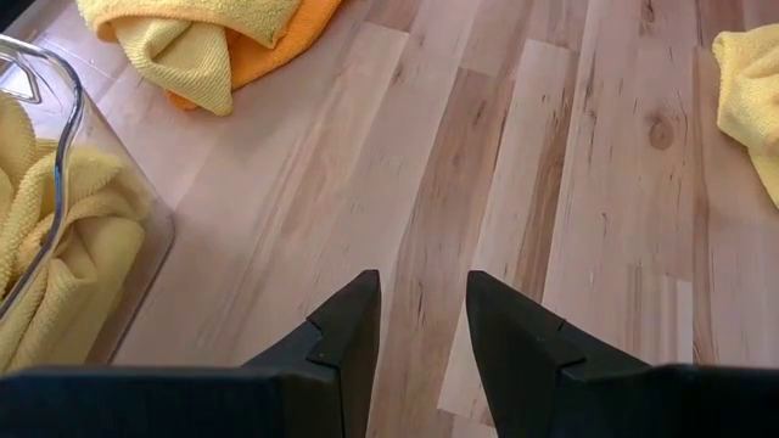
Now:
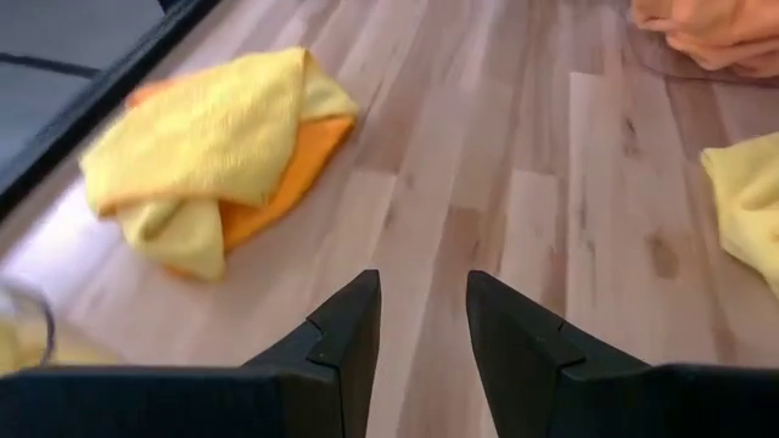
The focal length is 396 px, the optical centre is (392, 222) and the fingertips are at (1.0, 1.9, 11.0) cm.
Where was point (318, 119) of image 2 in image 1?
out of view
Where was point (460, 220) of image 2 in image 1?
[469, 82]
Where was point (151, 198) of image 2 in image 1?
[155, 15]
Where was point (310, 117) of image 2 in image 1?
out of view
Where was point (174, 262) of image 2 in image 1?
[180, 91]
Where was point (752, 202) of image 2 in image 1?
[758, 74]
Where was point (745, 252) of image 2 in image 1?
[741, 125]
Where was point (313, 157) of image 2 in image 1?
[325, 2]
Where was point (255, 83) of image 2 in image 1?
out of view
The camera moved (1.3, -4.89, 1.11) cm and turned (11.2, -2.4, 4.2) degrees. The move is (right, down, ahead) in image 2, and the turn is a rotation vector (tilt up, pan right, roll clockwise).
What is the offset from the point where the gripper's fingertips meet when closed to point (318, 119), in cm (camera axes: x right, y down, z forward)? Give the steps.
Same point in image 1: out of view, so can't triangulate
Estimated depth ≈ 31.8 cm
Right of the camera = (x - centre x) * depth / focal length = (318 - 392) * 31.8 / 396 = -5.9 cm
Down from the camera = (y - centre y) * depth / focal length = (119 - 222) * 31.8 / 396 = -8.3 cm
From the fingertips = (right, down, depth) - fingertips = (-5.9, -8.3, 31.8) - (1.0, 1.9, 11.0) = (-6.9, -10.2, 20.8) cm
Would the fingertips close on that exact spot? no
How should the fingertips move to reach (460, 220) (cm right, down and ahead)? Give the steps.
Same point in image 1: (469, 82)
Lens distortion: small
Corrected for the turn = (469, 82) rotated by (-11.2, 2.4, -4.2) degrees = (475, 158)
Shift in y = 158 - 220 = -62 px
Pixels from centre = 158 - 222 = -64 px
Depth = (focal length * move down - pixels from centre * move ahead) / shift = (396 * (-4.89) - (-64) * 1.11) / (-62) = (-1936.44 - (-71.04)) / (-62) = -1865.4 / (-62) = 30.1 cm
Right of the camera = (x - centre x) * depth / focal length = (460 - 392) * 30.1 / 396 = 5.2 cm
Down from the camera = (y - centre y) * depth / focal length = (220 - 222) * 30.1 / 396 = -0.2 cm
From the fingertips = (right, down, depth) - fingertips = (5.2, -0.2, 30.1) - (1.0, 1.9, 11.0) = (4.2, -2.1, 19.1) cm
Would the fingertips close on that exact spot? no
